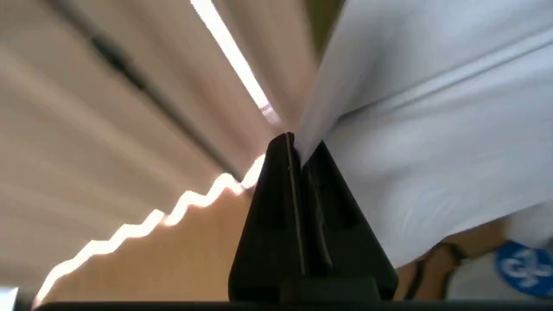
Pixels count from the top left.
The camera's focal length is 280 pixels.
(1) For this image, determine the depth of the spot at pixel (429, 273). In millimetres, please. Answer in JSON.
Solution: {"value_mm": 817}
